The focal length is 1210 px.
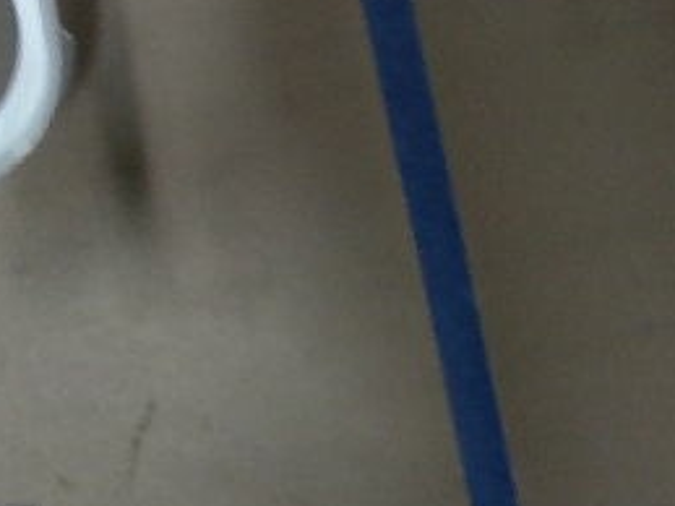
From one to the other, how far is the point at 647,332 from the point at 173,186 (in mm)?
104

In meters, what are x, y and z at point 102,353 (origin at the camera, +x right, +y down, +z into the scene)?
(-0.048, 0.021, 0.250)

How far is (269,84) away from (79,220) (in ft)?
0.16

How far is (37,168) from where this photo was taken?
0.793 ft

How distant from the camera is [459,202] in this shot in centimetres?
25.0

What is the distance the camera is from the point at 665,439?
26.2cm

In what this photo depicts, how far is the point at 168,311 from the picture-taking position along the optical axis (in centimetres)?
24.9

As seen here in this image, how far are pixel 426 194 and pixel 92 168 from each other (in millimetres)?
68

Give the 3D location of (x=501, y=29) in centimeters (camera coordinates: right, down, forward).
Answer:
(3.3, -4.5, 24.4)

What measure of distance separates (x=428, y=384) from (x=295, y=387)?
2.8 cm

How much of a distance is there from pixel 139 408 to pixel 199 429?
13mm

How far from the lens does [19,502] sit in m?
0.25

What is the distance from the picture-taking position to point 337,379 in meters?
0.26

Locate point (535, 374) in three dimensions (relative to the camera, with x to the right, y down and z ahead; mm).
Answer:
(41, 25, 258)

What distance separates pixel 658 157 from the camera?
0.25 meters

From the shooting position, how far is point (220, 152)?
0.24 meters

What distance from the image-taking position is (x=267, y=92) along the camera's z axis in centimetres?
24.3

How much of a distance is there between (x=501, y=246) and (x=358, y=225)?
0.099 feet
